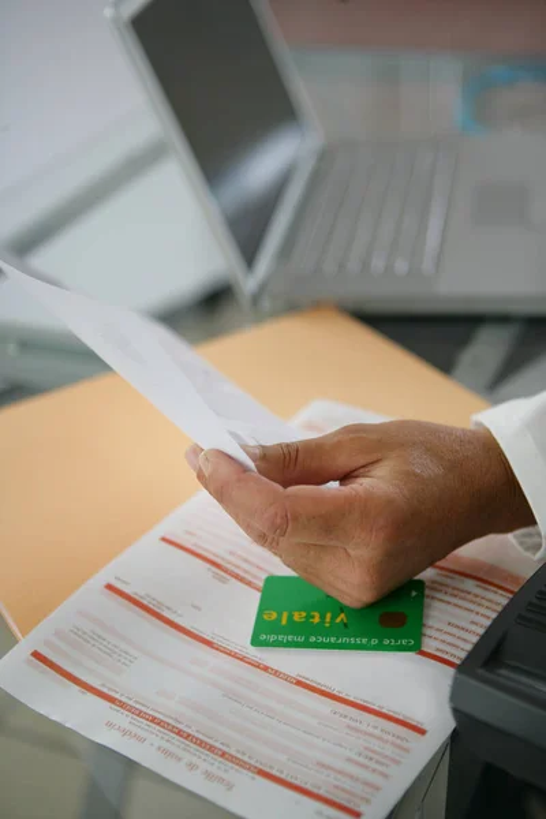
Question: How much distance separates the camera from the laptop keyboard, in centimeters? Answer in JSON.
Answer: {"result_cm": 111}

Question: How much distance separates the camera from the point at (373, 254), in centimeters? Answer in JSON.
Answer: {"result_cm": 104}

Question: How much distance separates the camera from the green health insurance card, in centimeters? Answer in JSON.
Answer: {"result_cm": 69}

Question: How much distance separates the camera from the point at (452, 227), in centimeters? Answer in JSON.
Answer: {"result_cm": 107}

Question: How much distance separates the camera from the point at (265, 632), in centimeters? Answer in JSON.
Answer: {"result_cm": 69}

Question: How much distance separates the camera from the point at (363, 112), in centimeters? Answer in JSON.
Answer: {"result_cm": 138}

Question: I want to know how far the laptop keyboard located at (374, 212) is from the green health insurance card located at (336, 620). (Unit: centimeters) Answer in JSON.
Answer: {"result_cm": 50}

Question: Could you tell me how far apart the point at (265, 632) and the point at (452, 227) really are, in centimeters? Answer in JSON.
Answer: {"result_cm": 49}

